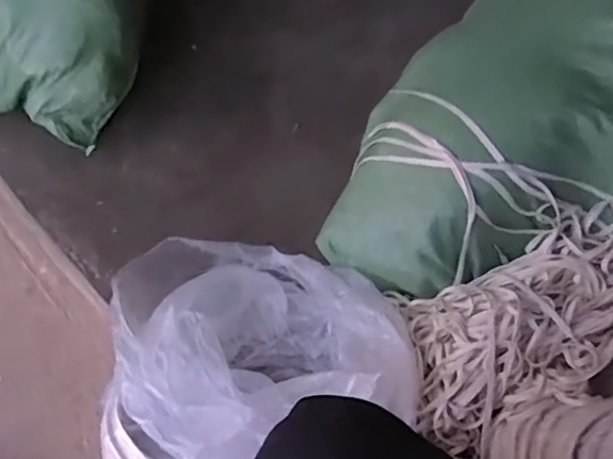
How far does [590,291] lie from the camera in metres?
0.75

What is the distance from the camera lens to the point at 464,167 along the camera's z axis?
0.76 meters

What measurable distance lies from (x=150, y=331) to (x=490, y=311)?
1.390 feet

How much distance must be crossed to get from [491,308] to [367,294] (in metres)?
0.17

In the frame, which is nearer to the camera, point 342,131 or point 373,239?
point 373,239

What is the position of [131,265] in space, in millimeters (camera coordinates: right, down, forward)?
(-247, 54, 854)

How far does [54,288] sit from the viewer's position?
3.369ft

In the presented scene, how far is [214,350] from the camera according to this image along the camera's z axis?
753mm

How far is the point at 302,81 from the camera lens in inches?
52.67

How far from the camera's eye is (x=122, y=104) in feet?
4.17

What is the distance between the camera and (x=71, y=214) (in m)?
1.12

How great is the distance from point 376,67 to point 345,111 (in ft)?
0.60

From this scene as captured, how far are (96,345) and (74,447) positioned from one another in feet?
0.56

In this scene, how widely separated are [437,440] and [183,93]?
0.88m

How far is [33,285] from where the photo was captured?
3.378 feet

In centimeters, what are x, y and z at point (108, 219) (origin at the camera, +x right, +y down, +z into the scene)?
(-35.6, -1.3, 109.6)

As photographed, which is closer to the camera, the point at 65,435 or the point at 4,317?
the point at 65,435

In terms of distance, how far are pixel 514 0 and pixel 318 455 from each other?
2.255 ft

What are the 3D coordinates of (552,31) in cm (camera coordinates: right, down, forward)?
(31.8, -25.1, 79.9)

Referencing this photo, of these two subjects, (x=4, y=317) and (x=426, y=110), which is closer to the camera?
(x=426, y=110)

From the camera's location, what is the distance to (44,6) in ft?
3.54

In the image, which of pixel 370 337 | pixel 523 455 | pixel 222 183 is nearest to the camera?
pixel 523 455

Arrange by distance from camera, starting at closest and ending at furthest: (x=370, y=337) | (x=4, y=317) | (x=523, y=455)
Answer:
(x=523, y=455), (x=370, y=337), (x=4, y=317)
